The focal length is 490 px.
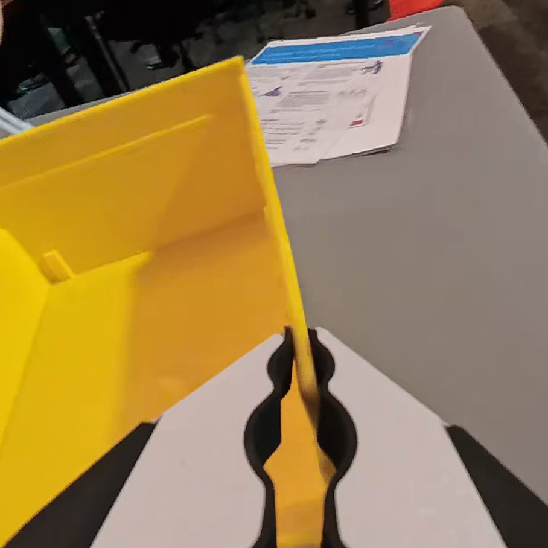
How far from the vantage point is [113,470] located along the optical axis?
0.263 feet

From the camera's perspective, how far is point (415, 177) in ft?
1.237

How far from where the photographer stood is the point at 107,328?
1.087 feet

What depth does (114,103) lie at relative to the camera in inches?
13.47

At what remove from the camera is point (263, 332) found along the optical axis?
0.915ft

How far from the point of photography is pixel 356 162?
41.8 centimetres

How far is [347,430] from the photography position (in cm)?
9.2

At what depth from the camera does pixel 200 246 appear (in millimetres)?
373
